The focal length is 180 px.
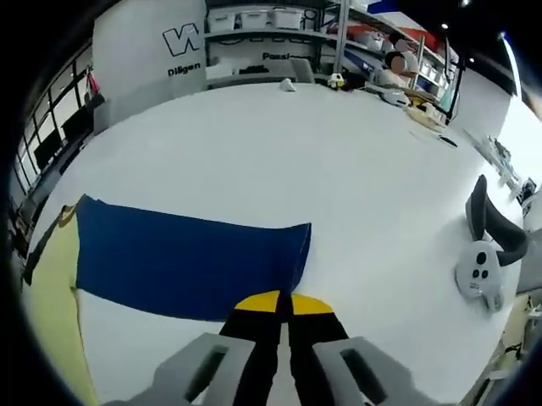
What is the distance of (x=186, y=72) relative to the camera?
1.404 meters

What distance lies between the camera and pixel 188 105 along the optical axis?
515 millimetres

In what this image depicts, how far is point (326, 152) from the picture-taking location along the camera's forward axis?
0.271 m

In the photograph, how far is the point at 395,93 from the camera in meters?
0.646

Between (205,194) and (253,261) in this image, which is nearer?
(253,261)

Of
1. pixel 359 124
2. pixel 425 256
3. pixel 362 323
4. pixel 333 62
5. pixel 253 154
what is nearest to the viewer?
pixel 362 323

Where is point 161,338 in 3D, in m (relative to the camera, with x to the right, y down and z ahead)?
(-0.101, 0.107, 0.096)

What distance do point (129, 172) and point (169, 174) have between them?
11.8 centimetres

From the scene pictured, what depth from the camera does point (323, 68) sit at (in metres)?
1.916

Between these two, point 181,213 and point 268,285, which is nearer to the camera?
point 268,285

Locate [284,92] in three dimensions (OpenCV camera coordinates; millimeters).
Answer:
(15, -458, 576)

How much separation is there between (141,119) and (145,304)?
75.8cm

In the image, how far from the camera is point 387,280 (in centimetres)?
13.7

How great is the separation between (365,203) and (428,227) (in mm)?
102

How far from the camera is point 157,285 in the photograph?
0.124 meters

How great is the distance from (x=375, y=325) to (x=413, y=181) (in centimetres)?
24.3

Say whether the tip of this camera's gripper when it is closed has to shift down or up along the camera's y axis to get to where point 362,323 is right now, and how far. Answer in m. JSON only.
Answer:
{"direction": "down", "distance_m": 0.036}

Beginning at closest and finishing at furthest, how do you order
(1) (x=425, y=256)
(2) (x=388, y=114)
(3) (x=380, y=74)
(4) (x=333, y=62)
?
(1) (x=425, y=256) < (2) (x=388, y=114) < (3) (x=380, y=74) < (4) (x=333, y=62)

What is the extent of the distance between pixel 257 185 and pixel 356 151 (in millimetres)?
189

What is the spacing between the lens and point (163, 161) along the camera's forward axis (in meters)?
0.257

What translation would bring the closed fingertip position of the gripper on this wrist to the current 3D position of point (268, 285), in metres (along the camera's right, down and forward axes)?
(-0.020, 0.001, 0.001)

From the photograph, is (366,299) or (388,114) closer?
(366,299)

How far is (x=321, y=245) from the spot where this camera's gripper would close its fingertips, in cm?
5.0

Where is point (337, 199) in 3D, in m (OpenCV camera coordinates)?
(0.067, -0.015, 0.203)

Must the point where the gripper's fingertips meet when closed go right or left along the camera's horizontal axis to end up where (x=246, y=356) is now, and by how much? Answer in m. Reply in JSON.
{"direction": "left", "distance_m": 0.023}

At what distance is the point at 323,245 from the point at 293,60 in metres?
1.684

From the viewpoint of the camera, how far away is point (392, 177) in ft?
0.787
